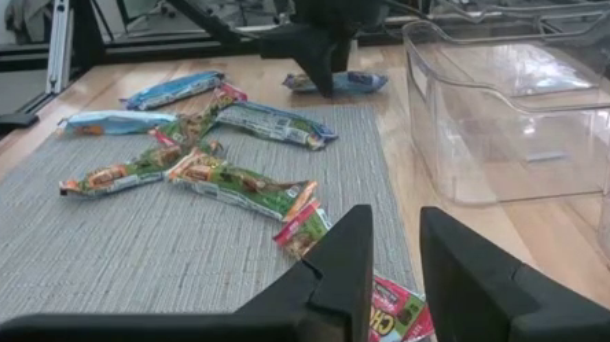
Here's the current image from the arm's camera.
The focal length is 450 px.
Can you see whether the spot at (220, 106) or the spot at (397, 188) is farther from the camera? The spot at (220, 106) lies farther out.
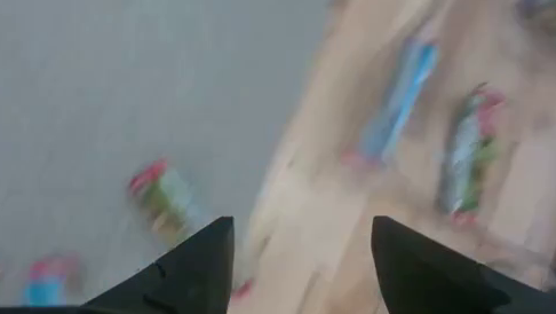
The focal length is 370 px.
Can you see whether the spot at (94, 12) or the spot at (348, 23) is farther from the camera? The spot at (348, 23) lies farther out.
